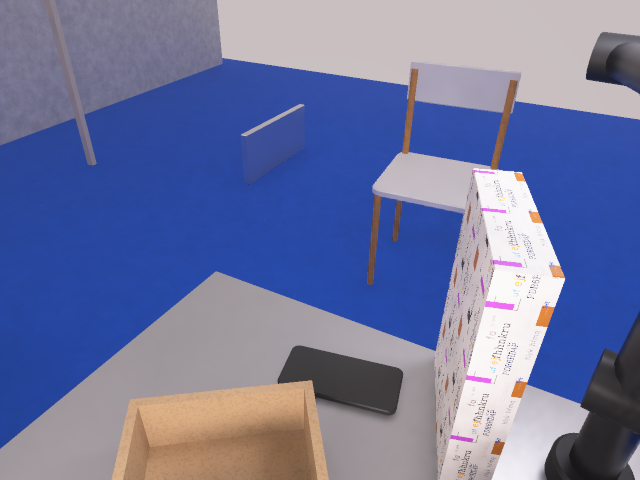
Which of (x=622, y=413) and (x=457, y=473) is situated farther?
(x=457, y=473)

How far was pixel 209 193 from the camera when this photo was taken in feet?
9.064

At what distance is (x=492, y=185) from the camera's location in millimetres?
487

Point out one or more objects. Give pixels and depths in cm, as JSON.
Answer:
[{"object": "box", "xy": [491, 322], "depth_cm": 39.2}]

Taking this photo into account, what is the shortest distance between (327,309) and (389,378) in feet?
4.260

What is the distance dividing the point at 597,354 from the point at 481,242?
1631mm

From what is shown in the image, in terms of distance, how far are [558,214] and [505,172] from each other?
7.800 feet

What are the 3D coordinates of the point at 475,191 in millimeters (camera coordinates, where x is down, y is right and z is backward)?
(-50, 159, -490)

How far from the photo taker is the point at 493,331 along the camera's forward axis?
396 mm

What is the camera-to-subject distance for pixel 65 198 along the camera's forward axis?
2685 mm

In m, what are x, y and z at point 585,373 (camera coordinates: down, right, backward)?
(0.465, 0.924, -1.669)

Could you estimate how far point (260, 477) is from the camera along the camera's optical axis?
525 mm

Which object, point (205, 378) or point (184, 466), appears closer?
point (184, 466)

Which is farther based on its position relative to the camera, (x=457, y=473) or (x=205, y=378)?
(x=205, y=378)

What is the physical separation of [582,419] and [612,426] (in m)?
0.164

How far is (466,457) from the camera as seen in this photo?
488 mm

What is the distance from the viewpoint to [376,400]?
1.992 feet

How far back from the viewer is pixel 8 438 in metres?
1.423
